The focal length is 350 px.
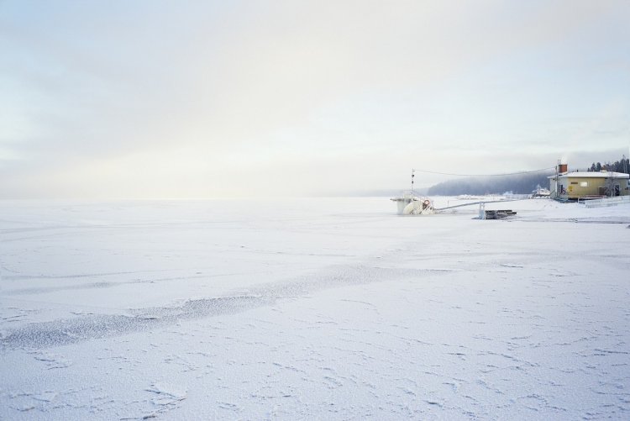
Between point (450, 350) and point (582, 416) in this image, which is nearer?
point (582, 416)

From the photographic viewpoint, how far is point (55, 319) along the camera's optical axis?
4.41 m

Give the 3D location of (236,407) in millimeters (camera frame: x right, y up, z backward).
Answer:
(-550, -1383, -2463)

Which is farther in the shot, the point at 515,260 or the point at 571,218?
the point at 571,218

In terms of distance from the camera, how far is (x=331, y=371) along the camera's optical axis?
2.94 meters

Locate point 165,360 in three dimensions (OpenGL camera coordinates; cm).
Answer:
(-137, -138, -322)

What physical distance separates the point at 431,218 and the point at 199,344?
21457mm

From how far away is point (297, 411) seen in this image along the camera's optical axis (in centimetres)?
242

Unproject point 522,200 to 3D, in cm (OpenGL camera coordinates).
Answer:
(3051, 148, -5159)

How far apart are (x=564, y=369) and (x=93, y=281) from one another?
278 inches

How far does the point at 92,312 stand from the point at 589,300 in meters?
6.71

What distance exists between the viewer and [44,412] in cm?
247

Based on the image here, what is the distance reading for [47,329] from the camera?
13.4ft

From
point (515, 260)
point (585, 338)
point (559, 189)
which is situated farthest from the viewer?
point (559, 189)

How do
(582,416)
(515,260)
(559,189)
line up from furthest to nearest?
(559,189) > (515,260) > (582,416)

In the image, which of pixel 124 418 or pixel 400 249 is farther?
pixel 400 249

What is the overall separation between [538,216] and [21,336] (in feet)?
84.1

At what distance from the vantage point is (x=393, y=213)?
31422mm

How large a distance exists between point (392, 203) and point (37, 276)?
175 ft

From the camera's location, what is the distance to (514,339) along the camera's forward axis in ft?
11.6

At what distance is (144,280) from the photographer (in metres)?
6.50

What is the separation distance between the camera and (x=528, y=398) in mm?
2518

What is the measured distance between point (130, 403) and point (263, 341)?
1351mm
